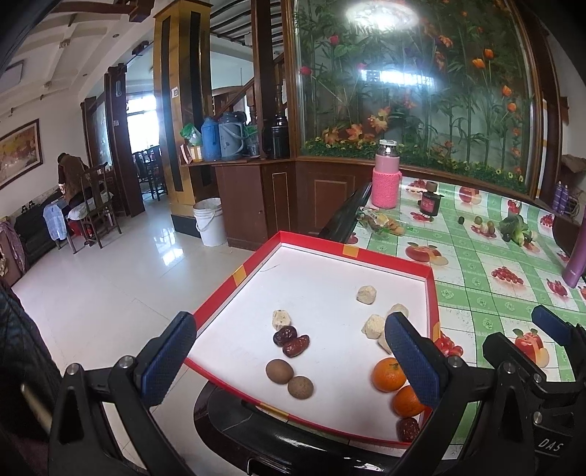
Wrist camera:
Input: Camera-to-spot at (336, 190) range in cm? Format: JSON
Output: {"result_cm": 147}
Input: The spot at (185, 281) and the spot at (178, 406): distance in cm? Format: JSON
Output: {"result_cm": 97}
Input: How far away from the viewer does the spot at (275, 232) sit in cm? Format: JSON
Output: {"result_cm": 173}
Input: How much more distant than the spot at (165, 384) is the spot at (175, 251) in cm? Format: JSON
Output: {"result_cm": 183}
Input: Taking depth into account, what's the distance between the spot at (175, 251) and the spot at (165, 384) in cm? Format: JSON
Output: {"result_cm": 209}
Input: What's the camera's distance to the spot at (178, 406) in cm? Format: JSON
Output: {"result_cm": 71}
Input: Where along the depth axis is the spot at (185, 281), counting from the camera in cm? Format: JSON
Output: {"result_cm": 152}
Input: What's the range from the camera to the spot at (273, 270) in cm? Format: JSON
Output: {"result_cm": 34}
